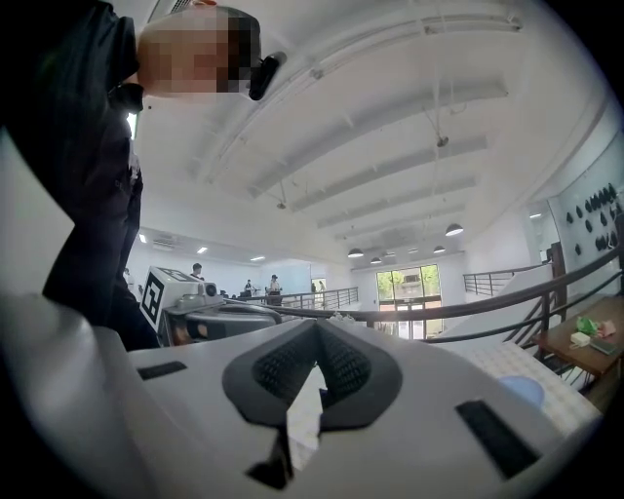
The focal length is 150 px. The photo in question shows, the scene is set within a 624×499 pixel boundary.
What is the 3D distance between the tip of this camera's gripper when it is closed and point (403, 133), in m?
3.423

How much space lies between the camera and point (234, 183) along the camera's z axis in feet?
10.503

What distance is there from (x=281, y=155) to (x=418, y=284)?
794.7cm

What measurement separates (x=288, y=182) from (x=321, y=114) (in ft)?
6.273

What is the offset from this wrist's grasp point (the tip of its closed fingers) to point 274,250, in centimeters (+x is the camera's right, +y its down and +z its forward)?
(-115.0, 2.1, 405.7)

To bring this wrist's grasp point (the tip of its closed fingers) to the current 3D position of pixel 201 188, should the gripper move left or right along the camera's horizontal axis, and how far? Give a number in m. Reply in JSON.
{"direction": "left", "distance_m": 2.479}

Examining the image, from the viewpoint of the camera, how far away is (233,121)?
152.3 centimetres

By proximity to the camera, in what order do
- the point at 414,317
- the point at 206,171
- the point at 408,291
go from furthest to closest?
the point at 408,291 > the point at 206,171 > the point at 414,317

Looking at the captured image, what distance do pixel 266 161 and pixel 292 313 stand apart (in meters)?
2.891

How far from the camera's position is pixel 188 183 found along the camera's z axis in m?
2.422

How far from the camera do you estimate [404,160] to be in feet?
9.126

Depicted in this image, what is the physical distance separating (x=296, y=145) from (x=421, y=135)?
2460 millimetres

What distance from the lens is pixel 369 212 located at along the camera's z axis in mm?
4726

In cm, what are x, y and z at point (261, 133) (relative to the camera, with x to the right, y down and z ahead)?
(-90.4, -198.2, 206.7)

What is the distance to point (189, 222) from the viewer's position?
2440 mm

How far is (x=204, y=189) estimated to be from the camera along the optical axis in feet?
8.827

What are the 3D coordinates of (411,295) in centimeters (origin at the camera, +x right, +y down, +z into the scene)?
(501.9, 244.7, 660.0)

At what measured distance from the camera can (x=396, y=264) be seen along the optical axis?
6709 millimetres

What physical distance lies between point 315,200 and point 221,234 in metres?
2.653

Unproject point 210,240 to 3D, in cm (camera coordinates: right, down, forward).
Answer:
(-222.1, -17.4, 275.1)

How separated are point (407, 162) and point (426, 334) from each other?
27.793 ft

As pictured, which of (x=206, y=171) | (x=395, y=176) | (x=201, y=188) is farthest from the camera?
(x=395, y=176)

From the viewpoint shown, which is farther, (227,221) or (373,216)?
(373,216)

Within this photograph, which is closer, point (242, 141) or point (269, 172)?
point (242, 141)

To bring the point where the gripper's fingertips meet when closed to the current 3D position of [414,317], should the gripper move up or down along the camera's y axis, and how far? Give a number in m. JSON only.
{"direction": "down", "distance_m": 0.431}

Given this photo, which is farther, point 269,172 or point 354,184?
point 354,184

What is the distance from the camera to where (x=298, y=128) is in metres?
2.078
